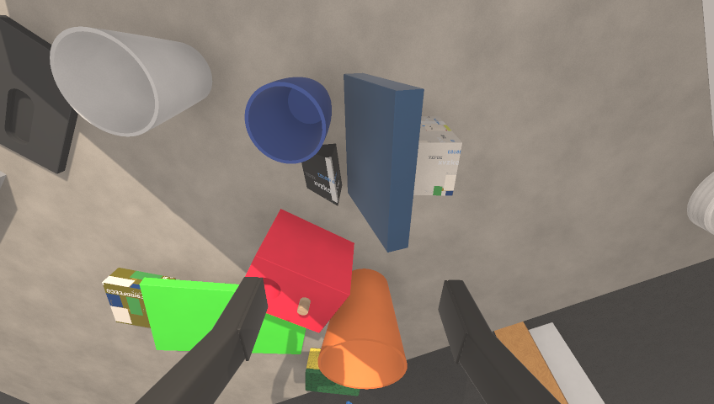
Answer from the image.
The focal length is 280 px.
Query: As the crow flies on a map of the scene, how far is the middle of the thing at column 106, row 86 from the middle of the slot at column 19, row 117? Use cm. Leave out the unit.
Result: 17
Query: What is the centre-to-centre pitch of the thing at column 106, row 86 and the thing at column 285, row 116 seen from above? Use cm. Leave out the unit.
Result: 11
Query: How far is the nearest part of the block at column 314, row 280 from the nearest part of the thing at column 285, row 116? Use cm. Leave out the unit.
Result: 10
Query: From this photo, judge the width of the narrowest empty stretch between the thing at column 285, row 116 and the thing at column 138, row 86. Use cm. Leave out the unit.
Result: 5
